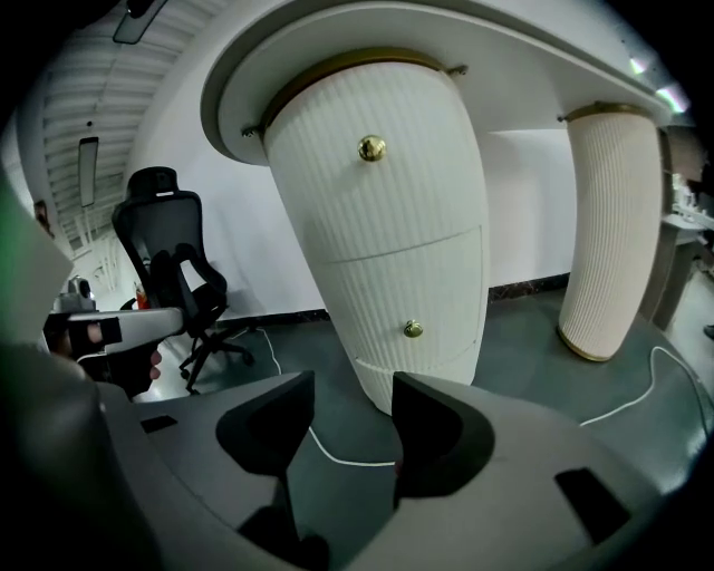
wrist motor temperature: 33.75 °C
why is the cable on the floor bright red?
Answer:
it's actually white
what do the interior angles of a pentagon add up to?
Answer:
The interior angles of a pentagon add up to 540 degrees.
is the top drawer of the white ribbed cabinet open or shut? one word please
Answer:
shut
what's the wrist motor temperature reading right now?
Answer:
The wrist motor temperature is 33.75 °C.
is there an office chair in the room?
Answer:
Yes, there's an office chair over on the left.
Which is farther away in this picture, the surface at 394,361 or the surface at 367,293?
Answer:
the surface at 394,361
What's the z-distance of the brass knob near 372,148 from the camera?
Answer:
13.0 centimetres
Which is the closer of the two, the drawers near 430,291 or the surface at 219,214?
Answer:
the drawers near 430,291
